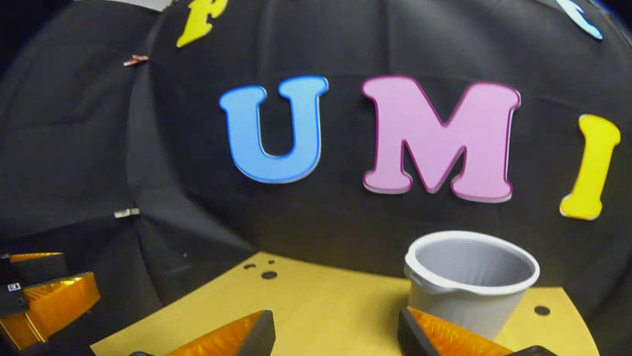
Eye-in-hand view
Operator: What depth does the camera see the surface at (280, 66) at?
(A) 0.52 m
(B) 1.02 m
(C) 0.73 m
Robot: (A) 0.52 m
Operator: What's the straight distance from the surface at (280, 66) over to the surface at (192, 102)?
(A) 0.31 m
(B) 0.19 m
(C) 0.07 m
(D) 0.11 m
Robot: (A) 0.31 m
Operator: Estimate the distance between the camera and the surface at (162, 163).
(A) 1.16 m
(B) 0.72 m
Robot: (B) 0.72 m
